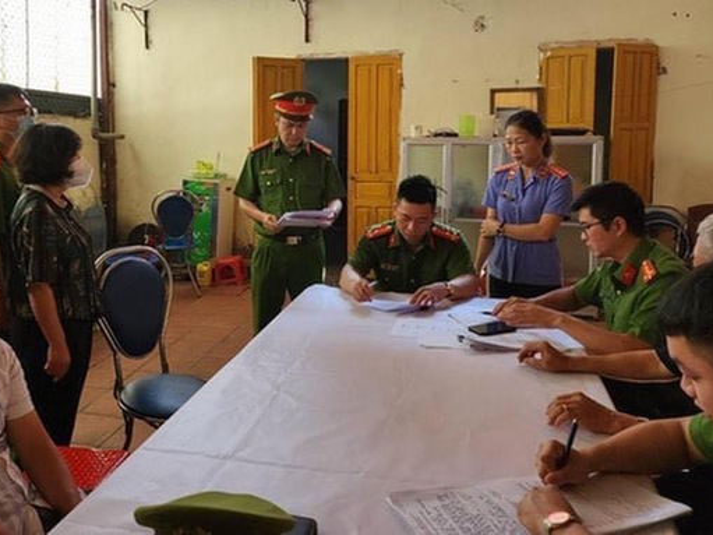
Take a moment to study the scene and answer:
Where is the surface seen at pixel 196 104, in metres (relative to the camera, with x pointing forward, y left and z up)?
(7.55, 1.67, 1.70)

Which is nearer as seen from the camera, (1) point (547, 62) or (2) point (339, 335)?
(2) point (339, 335)

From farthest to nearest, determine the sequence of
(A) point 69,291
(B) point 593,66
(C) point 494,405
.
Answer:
(B) point 593,66
(A) point 69,291
(C) point 494,405

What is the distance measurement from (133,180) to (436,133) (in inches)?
133

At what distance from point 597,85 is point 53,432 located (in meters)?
6.12

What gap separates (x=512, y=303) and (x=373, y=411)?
90 cm

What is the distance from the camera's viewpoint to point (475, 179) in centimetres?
631

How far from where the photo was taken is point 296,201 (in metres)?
3.72

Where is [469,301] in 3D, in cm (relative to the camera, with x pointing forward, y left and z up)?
(284, -43, -13)

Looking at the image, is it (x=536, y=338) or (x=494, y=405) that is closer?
(x=494, y=405)

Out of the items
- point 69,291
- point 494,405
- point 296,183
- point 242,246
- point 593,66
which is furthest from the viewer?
point 242,246

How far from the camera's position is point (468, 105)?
6925 mm

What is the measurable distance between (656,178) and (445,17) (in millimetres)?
2391

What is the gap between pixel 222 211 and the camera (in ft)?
23.9

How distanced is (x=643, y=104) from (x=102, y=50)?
5.25m

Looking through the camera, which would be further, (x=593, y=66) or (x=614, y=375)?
(x=593, y=66)

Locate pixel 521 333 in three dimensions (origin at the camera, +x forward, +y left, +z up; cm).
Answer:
(236, -52, -21)

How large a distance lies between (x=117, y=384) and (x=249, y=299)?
3.65 metres

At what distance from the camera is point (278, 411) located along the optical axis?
167 cm

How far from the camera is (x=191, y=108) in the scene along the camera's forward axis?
7560 millimetres

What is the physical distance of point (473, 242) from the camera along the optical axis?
6.48 metres

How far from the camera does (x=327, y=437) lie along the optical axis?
1.53m

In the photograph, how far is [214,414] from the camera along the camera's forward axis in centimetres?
164
